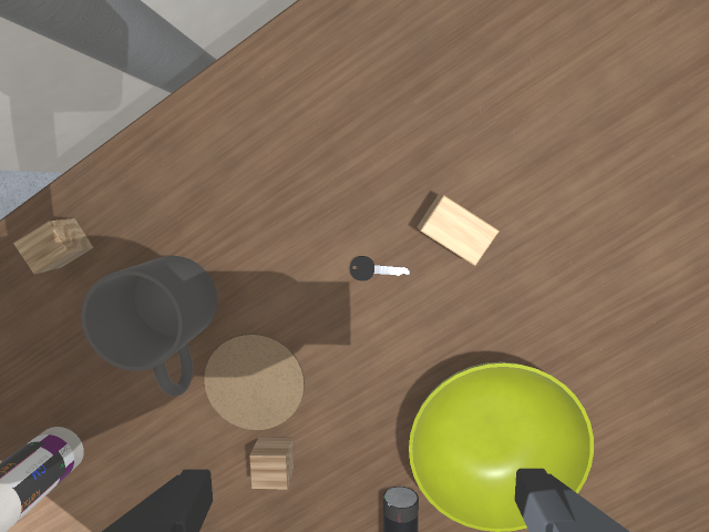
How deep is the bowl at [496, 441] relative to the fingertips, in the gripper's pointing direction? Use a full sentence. Along the gripper's pointing direction, the bowl lies ahead of the fingertips by 275 mm.
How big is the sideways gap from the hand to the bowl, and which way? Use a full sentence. Lining my fingers up with the bowl takes a sideways move of 127 mm right.
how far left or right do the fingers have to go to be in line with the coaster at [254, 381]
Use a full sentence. To be in line with the coaster, the fingertips should slide 100 mm left.
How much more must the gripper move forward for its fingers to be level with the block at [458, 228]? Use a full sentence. The remaining forward travel before the fingers are even with the block at [458, 228] is 251 mm.
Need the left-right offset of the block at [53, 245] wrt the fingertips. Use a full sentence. Centering the tool tip on the block at [53, 245] calls for a sideways translation of 258 mm left.
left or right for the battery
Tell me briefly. The battery lies to the gripper's right.
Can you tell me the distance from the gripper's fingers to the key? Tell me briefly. The key sits 287 mm from the gripper's fingertips.
